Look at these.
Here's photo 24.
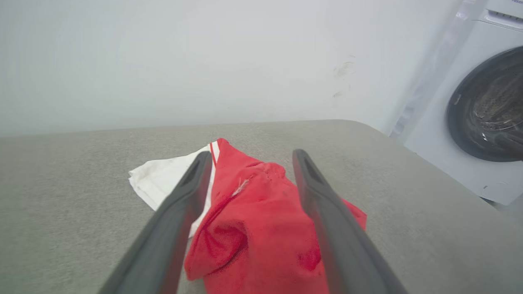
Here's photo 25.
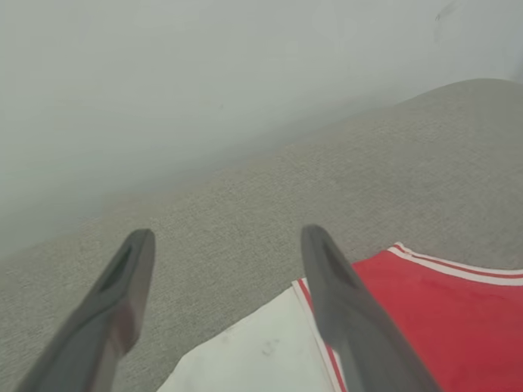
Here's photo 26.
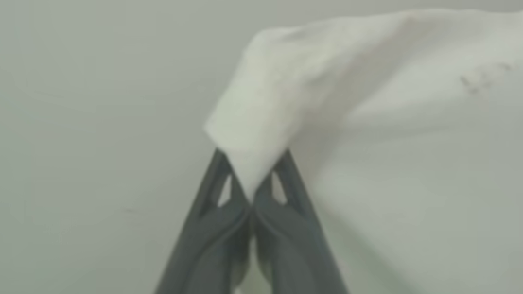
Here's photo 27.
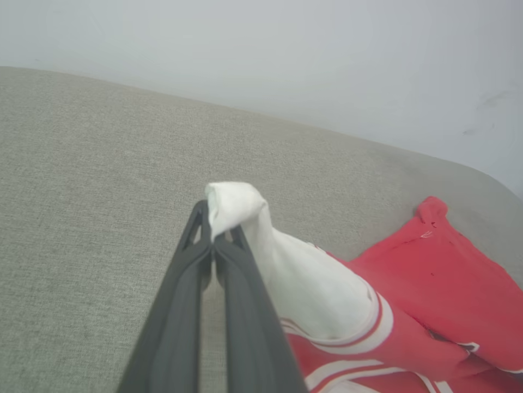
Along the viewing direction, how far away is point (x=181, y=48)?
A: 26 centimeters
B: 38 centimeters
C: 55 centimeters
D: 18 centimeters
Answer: C
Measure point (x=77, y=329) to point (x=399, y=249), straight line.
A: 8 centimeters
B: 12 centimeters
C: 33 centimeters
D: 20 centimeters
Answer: C
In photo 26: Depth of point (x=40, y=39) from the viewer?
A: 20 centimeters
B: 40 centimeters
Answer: B
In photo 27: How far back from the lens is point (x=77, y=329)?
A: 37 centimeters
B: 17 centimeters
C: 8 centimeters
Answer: B
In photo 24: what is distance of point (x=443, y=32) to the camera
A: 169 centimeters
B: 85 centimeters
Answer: B
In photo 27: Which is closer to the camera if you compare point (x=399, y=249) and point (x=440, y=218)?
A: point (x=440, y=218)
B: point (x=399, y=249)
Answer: B
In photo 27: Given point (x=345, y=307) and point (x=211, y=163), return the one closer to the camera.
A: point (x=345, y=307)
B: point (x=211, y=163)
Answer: A
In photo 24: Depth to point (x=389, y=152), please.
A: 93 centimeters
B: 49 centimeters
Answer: B
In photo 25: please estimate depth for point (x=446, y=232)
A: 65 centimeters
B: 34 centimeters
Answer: B
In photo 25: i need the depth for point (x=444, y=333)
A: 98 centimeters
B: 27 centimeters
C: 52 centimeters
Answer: B
